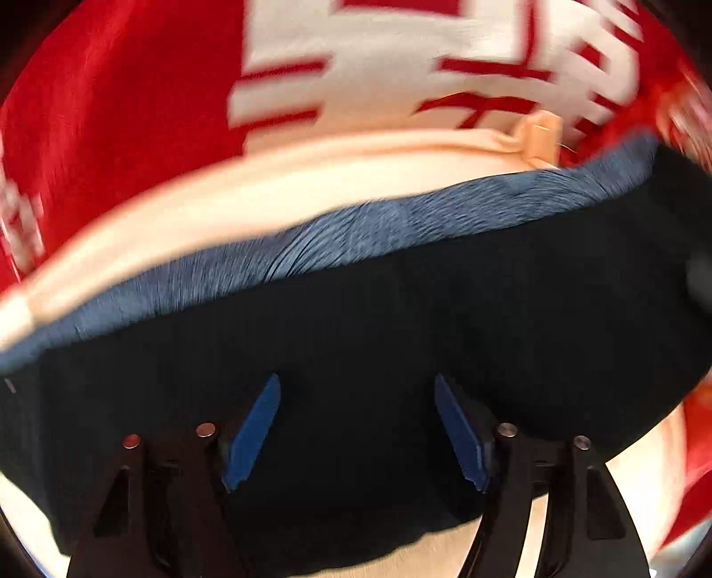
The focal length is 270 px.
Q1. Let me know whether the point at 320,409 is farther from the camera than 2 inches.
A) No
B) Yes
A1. B

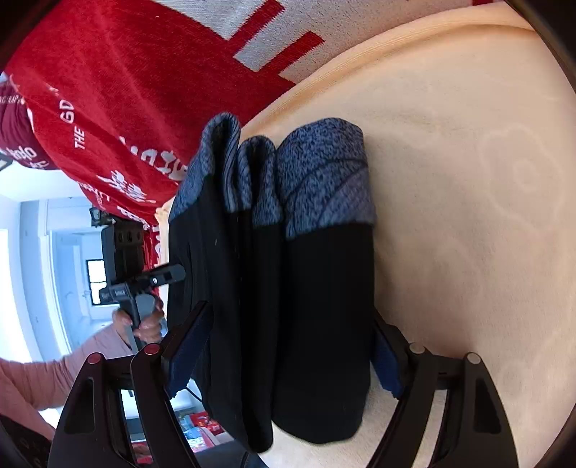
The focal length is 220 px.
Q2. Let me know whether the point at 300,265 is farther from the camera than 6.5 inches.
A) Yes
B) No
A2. B

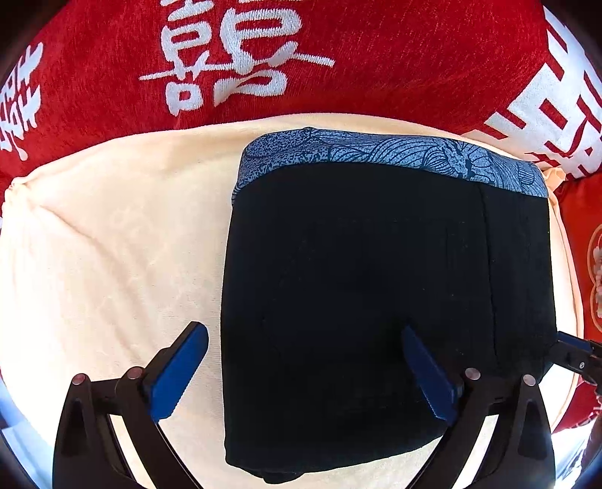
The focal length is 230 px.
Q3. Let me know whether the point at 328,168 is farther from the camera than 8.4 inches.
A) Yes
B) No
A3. B

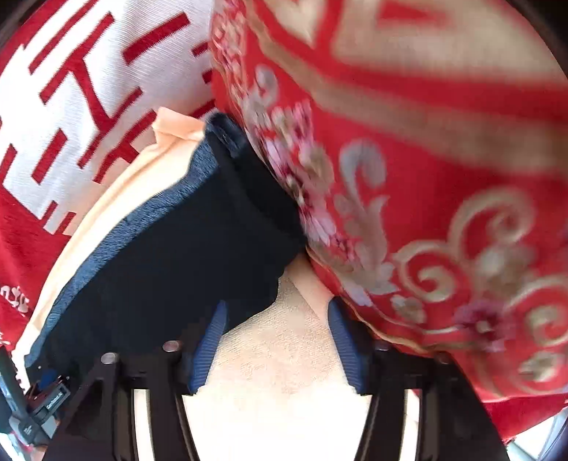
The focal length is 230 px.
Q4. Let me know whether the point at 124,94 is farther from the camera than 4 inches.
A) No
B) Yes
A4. B

